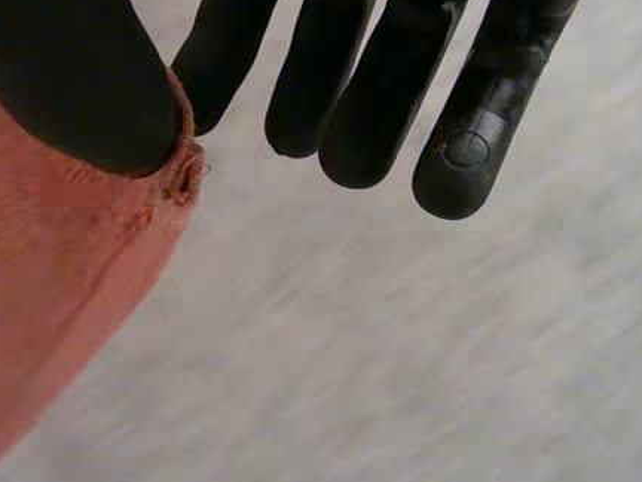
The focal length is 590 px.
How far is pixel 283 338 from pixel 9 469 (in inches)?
9.60

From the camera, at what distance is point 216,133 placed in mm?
516

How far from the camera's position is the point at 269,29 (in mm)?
536

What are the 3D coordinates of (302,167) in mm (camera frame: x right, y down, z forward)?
(-17, -66, 523)

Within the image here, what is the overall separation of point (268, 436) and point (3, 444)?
214 mm

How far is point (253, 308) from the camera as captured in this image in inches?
19.76

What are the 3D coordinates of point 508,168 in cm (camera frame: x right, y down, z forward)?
(17.1, -6.7, 54.6)

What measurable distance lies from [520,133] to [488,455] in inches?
11.23

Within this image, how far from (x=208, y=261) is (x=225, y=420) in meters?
0.132

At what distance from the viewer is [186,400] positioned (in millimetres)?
486

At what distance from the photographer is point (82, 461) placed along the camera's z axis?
0.470 metres

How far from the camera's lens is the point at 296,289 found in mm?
509

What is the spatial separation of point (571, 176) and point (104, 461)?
1.565ft

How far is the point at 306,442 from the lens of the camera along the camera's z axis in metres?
0.495

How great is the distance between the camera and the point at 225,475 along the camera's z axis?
0.483 m

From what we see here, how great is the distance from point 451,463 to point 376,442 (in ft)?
0.211

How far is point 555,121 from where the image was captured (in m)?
0.559

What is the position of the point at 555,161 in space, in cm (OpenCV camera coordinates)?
(21.5, -7.4, 55.4)
